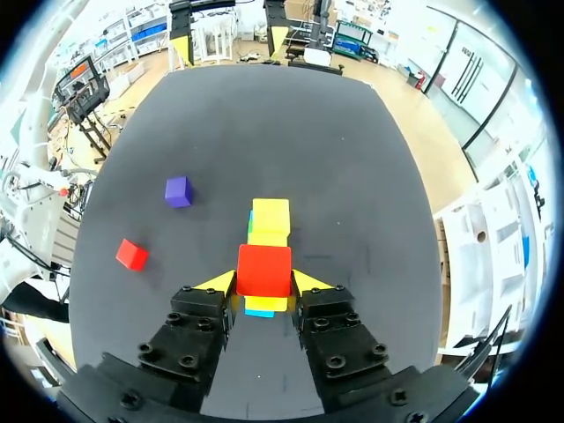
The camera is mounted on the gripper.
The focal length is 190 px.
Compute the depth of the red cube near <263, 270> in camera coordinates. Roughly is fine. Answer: 4 in
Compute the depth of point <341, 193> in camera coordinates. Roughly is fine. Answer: 11 in
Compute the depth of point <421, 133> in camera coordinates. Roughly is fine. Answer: 65 in
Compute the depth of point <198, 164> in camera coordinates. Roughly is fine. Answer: 11 in
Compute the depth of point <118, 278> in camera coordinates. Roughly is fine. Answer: 7 in
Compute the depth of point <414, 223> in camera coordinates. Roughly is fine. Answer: 10 in
